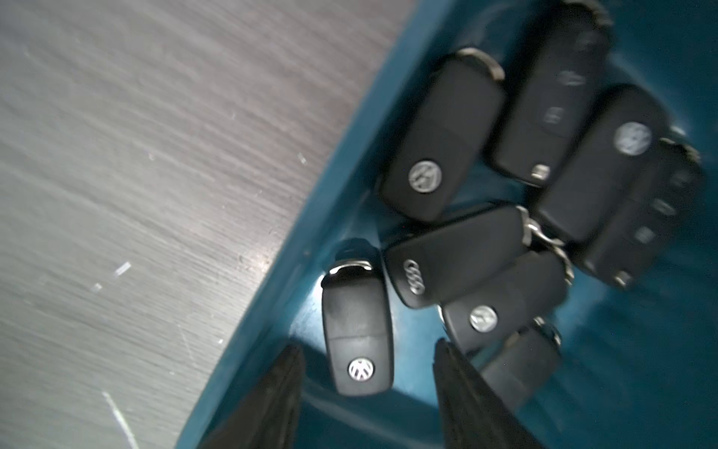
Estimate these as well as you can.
the badged car key actual length	63 mm
the badged car key measured width	31 mm
measured depth of the badged car key	115 mm
